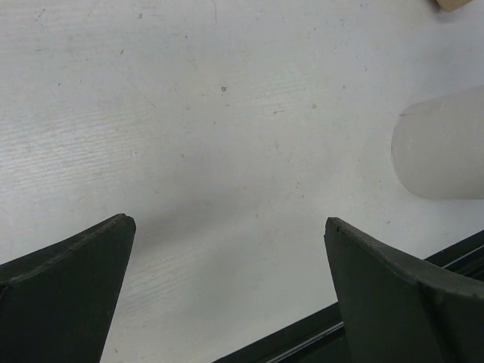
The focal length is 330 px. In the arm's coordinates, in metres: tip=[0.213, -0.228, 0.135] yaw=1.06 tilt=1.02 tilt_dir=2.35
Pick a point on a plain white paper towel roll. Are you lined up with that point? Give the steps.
Plain white paper towel roll: at (477, 136)
Going straight down, the gripper lands at: (170, 216)
Gap right in the picture ~ 0.236 m
Gap up in the picture ~ 0.068 m
Picture right, in the arm's axes = (cos(yaw), sin(yaw)) = (cos(1.06), sin(1.06)) = (0.489, 0.872)
Picture up, in the arm's axes = (-sin(yaw), cos(yaw)) = (-0.872, 0.489)
Move = gap right * picture right + gap up * picture up = 0.236 * (0.489, 0.872) + 0.068 * (-0.872, 0.489) = (0.056, 0.239) m
New position = tip + move = (0.213, -0.228) + (0.056, 0.239) = (0.269, 0.011) m
Length of the move = sqrt(0.056**2 + 0.239**2) = 0.245 m
Lined up (within 0.02 m)? 0.245 >= 0.02, so no
